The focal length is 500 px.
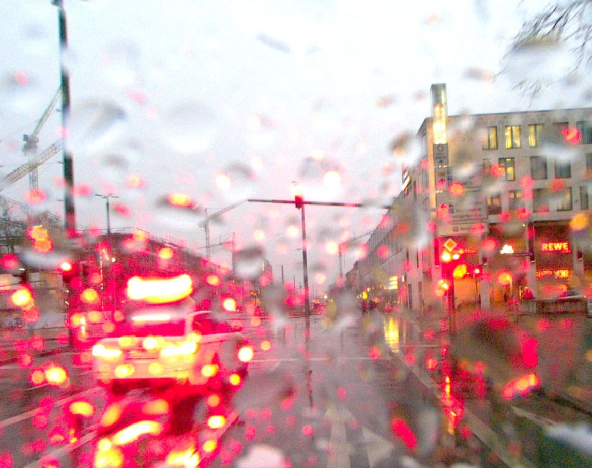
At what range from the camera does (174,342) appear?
7.92 meters

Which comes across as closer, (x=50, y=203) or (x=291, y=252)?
(x=50, y=203)

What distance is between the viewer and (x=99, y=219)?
21351mm

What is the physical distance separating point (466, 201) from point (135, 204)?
536 inches

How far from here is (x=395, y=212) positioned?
20654 millimetres

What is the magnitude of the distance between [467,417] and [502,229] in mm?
15062

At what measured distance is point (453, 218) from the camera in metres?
20.1

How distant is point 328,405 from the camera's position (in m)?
7.22

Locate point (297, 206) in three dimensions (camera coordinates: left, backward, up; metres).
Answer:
(-0.13, -20.52, 1.01)

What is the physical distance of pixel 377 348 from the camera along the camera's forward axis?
64484 mm

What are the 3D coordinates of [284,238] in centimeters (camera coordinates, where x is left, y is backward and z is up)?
(100, -4996, -57)

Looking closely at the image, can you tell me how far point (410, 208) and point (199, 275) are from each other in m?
13.9

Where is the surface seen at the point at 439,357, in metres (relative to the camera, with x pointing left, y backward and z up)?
(-5.84, -19.51, -4.95)

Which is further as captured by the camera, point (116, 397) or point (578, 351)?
point (578, 351)

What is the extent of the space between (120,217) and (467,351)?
1519 cm

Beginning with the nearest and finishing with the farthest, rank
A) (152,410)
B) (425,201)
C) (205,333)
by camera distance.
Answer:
(152,410)
(205,333)
(425,201)

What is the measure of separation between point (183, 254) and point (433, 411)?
14.7 meters

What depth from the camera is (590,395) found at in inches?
262

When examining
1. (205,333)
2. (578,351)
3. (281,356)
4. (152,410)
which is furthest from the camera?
(281,356)

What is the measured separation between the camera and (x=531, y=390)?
25.6 ft

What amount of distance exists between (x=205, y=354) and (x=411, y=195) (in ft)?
47.0

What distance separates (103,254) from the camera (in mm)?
21199

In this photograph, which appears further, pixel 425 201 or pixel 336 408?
pixel 425 201
